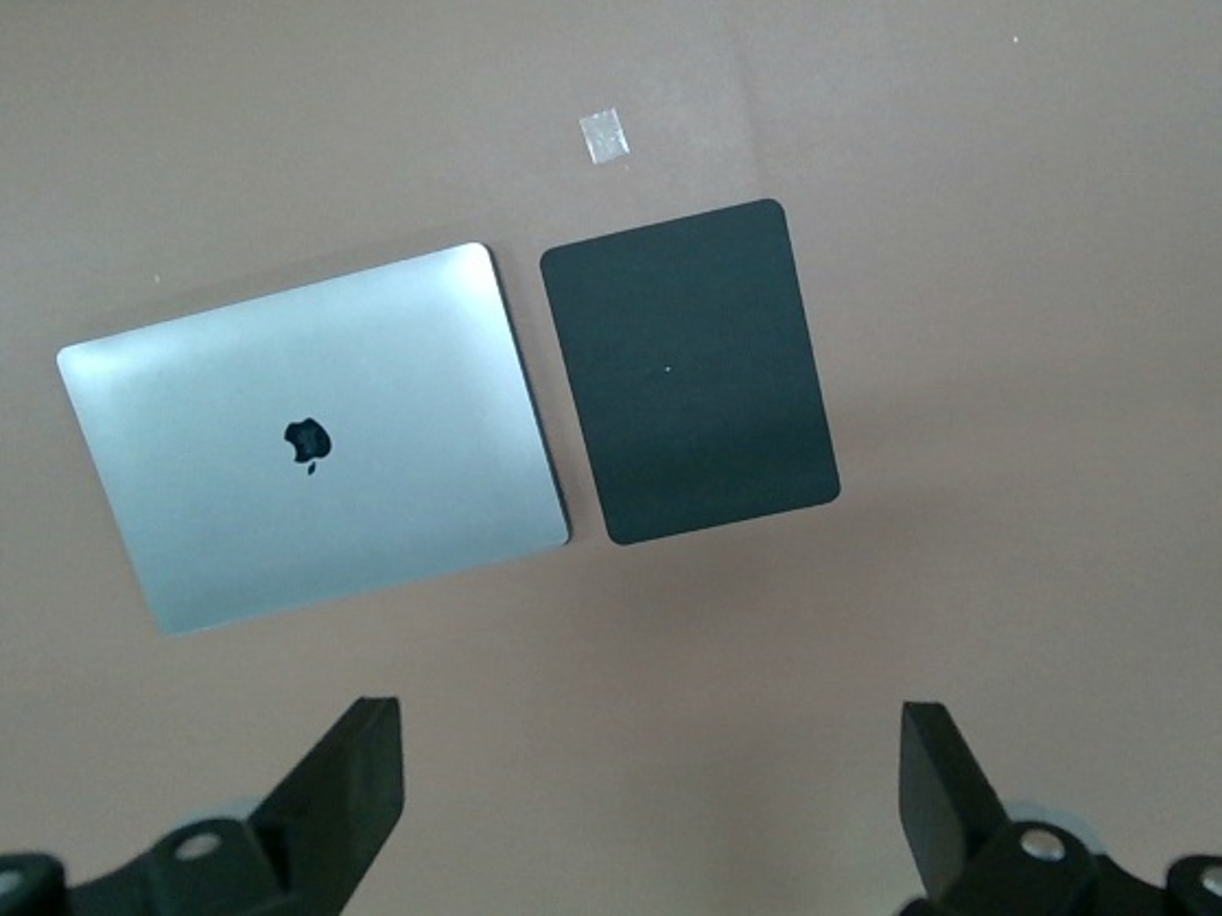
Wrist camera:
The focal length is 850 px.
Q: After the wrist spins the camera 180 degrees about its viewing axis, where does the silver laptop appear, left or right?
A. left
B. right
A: B. right
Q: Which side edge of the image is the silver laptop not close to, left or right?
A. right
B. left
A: A. right
